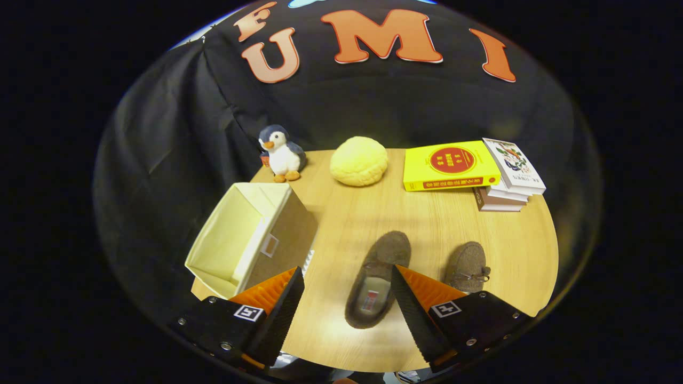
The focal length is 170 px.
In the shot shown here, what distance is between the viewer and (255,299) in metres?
0.079

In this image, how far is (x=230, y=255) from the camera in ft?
1.207

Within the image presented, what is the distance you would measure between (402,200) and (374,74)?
49.0 centimetres

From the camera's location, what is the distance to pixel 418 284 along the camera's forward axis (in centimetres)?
10.1

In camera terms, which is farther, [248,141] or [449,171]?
[248,141]

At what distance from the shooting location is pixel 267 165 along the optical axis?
59.3 cm

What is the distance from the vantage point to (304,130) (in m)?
0.768

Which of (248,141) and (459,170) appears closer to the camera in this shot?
(459,170)

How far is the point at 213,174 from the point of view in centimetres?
83.5

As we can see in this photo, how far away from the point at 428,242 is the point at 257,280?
35.6 centimetres

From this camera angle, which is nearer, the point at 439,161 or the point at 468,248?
the point at 468,248

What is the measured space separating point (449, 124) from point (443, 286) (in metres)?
0.632

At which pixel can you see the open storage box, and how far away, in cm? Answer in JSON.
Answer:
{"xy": [251, 237], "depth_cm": 44.1}

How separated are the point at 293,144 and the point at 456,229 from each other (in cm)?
57.1

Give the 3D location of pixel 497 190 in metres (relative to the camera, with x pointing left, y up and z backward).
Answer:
(-0.394, 0.027, -0.333)

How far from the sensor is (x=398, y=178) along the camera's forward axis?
0.513m

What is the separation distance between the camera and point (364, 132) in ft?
2.179

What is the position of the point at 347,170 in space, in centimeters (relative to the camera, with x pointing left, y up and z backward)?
(-0.2, 8.6, -46.0)
